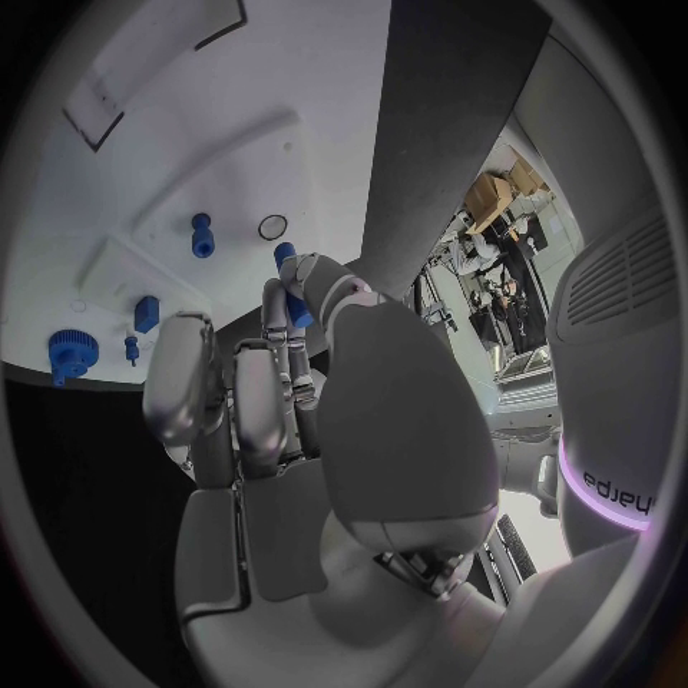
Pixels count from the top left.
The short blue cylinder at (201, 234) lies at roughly 8.3 cm from the camera.
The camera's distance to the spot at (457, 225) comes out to 211.1 cm.
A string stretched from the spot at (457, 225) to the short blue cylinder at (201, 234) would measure 287.9 cm.
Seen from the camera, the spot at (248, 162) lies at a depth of 7.8 cm.
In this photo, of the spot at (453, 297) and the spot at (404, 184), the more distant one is the spot at (453, 297).
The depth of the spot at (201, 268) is 12.1 cm.
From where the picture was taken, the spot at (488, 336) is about 271.5 cm away.
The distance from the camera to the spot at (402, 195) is 16.6 cm.
